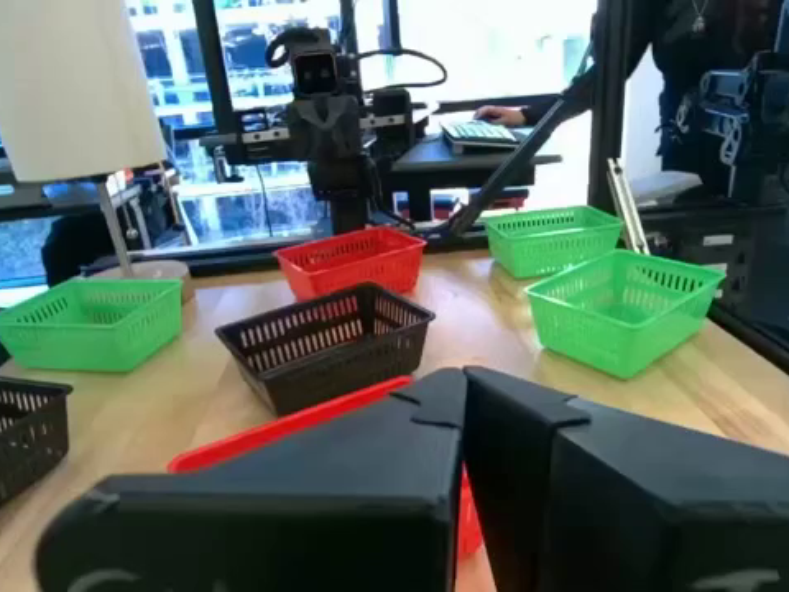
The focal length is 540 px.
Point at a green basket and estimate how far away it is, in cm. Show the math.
Position in the image: (641, 286)
Endpoints: (529, 293), (699, 330)
Apparent span = sqrt((699 - 529)^2 + (330 - 293)^2) = 174 px
Real span: about 16.9 cm
Distance from the camera = focal length * real span / apparent span = 540 * 16.9 / 174 = 52.4 cm
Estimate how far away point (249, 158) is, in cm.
58.1
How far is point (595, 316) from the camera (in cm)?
43.8
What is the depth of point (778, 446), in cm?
34.8
